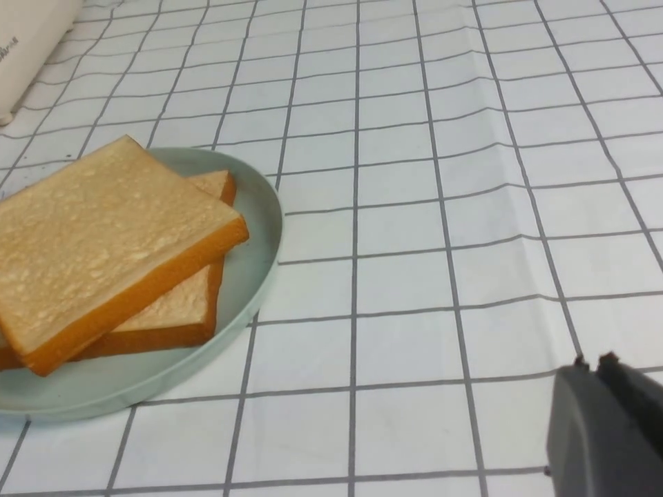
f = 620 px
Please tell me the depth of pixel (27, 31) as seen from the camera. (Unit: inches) Approx. 19.5 inches
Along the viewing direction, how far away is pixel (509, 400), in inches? Approx. 9.7 inches
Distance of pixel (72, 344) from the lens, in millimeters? Approx. 271 millimeters
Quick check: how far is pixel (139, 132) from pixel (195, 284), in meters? Approx. 0.193 meters
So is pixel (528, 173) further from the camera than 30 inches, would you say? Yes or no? No
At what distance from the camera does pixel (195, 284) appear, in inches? Approx. 11.7 inches
